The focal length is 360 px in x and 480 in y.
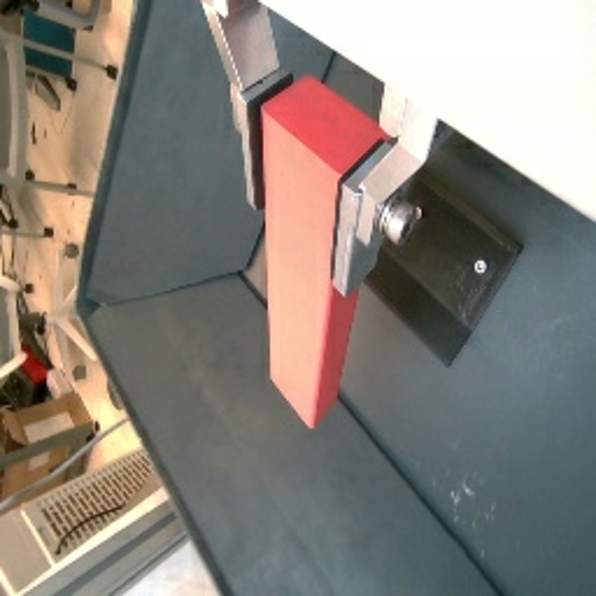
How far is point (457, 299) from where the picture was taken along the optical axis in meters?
0.37

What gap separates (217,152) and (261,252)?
120 millimetres

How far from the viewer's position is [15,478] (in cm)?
207.4

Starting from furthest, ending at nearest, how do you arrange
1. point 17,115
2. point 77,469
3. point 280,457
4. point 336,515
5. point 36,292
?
point 36,292, point 77,469, point 17,115, point 280,457, point 336,515

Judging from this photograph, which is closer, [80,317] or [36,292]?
[80,317]

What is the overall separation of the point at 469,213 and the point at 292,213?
242 millimetres

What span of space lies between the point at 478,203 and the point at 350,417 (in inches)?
9.12

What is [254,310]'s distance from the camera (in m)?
0.52

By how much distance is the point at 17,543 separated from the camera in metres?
1.00

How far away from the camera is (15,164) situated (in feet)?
5.58

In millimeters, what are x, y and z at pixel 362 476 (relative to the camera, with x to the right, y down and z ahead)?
(82, 155, 420)

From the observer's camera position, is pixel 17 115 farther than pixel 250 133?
Yes

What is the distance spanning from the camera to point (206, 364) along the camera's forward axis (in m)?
0.49

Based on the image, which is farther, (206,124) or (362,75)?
(206,124)

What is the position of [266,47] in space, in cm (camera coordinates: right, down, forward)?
(-0.9, -6.5, 12.5)

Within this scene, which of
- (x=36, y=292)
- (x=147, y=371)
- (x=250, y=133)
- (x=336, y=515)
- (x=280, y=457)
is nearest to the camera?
(x=250, y=133)

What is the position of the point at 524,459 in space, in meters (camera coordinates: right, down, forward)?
(0.230, 0.120, 0.354)

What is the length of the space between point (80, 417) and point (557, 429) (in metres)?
2.65

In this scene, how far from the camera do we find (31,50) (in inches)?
85.46

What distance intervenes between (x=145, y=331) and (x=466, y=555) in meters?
0.45

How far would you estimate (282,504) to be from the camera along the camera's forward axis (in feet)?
1.36

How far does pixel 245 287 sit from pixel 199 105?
195 mm

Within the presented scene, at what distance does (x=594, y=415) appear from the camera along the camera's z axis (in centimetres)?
32.1
